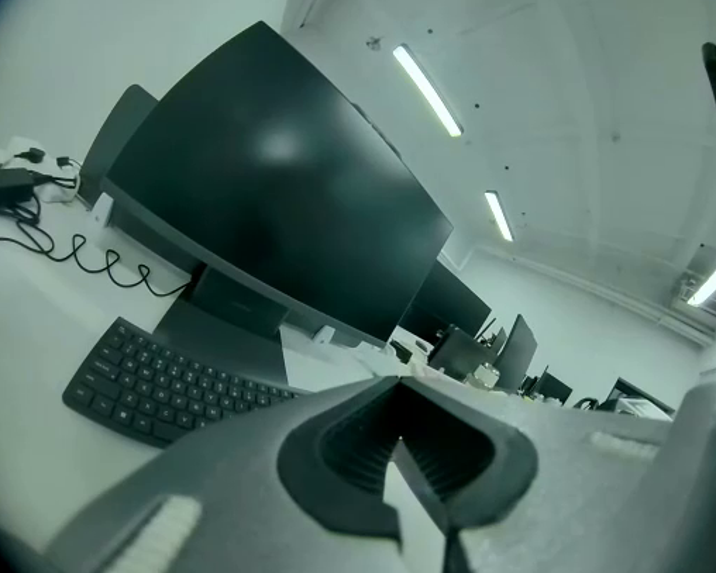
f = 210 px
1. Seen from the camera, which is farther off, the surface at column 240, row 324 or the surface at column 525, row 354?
The surface at column 525, row 354
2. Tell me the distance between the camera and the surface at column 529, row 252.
296 centimeters
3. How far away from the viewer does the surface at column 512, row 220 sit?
275 centimeters
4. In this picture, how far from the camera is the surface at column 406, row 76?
185 centimeters
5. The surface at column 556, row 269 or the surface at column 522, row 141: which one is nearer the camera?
The surface at column 522, row 141
